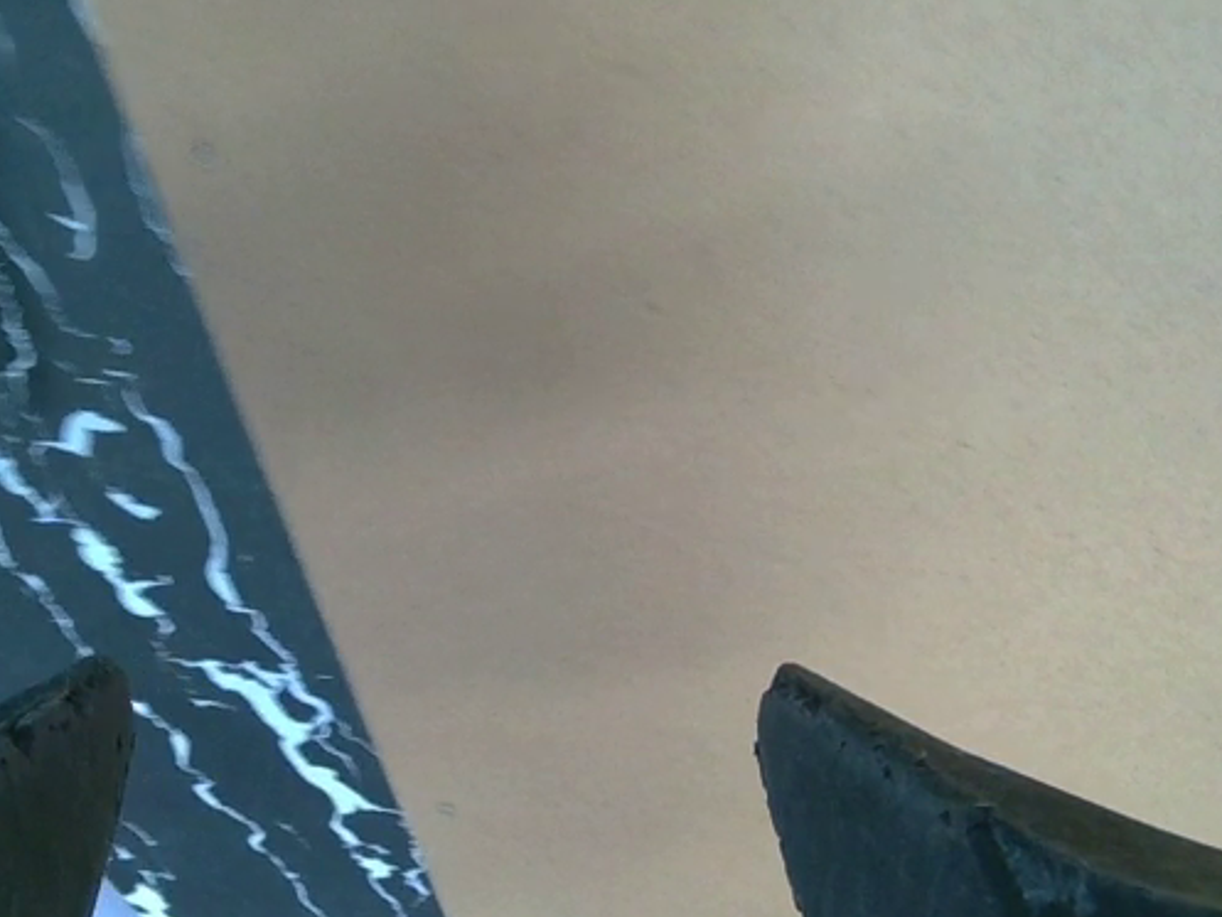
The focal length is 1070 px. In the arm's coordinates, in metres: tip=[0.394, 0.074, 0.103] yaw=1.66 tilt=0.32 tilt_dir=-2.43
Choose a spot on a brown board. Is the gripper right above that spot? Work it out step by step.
Brown board: at (871, 313)
Going straight down, the gripper lands at: (521, 410)
Error right in the image ≈ 0.062 m
Error up in the image ≈ 0.027 m
Image right, in the arm's axes = (cos(yaw), sin(yaw)) = (cos(1.66), sin(1.66)) = (-0.089, 0.996)
Image up, in the arm's axes = (-sin(yaw), cos(yaw)) = (-0.996, -0.089)
Move = error right * image right + error up * image up = 0.062 * (-0.089, 0.996) + 0.027 * (-0.996, -0.089) = (-0.032, 0.059) m
New position = tip + move = (0.394, 0.074) + (-0.032, 0.059) = (0.362, 0.133) m
Distance to move = sqrt((-0.032)^2 + 0.059^2) = 0.067 m
Lined up (within 0.02 m)? 0.067 >= 0.02, so no
